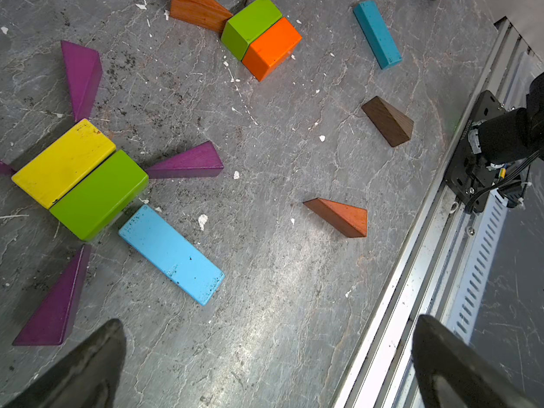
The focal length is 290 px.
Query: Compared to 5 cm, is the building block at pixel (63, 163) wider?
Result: No
